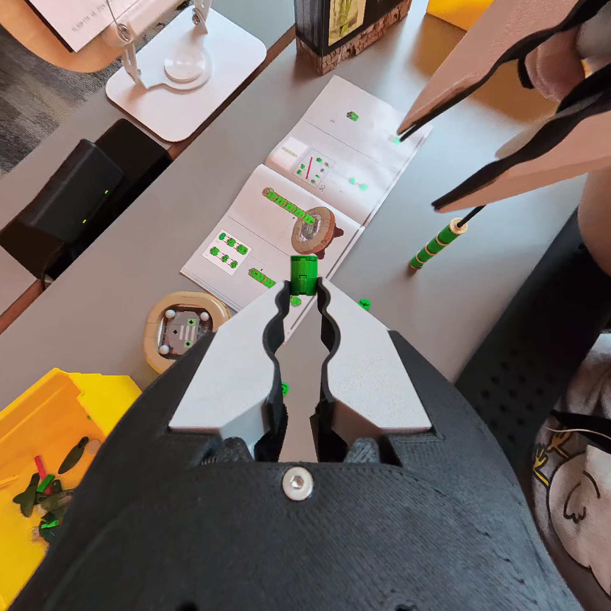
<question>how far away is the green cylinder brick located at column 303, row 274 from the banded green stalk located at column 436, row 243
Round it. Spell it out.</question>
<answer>Eight inches.</answer>
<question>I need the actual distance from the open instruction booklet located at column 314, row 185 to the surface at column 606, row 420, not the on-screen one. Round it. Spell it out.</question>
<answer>Seventeen inches.</answer>
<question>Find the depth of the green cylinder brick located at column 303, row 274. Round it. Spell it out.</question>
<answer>Six inches.</answer>
